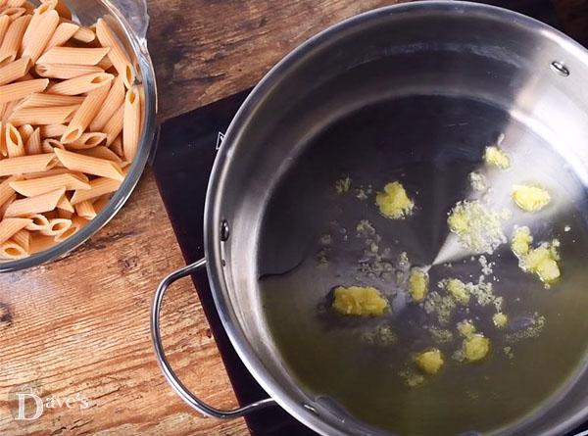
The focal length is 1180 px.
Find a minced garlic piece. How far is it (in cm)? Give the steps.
Location: (359, 301)
Opposite edges: (333, 299), (387, 304)
Size in the image = √((387 − 333)² + (304 − 299)²) = 54 px
Actual size ≈ 3.3 cm
Depth = focal length × actual size ÷ size in the image = 1180 × 3.3 ÷ 54 = 72.1 cm
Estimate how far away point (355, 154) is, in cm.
76.2
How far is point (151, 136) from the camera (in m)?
0.731
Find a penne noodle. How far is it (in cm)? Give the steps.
Location: (48, 184)
Opposite edges: (12, 187), (89, 183)
Size in the image = √((89 − 12)² + (187 − 183)²) = 77 px
Actual size ≈ 4.7 cm
Depth = focal length × actual size ÷ size in the image = 1180 × 4.7 ÷ 77 = 72.0 cm
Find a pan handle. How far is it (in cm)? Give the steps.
Location: (167, 364)
Opposite edges: (157, 288), (220, 417)
Size in the image = √((220 − 157)² + (417 − 288)²) = 144 px
Actual size ≈ 8.1 cm
Depth = focal length × actual size ÷ size in the image = 1180 × 8.1 ÷ 144 = 66.4 cm
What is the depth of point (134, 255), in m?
0.728
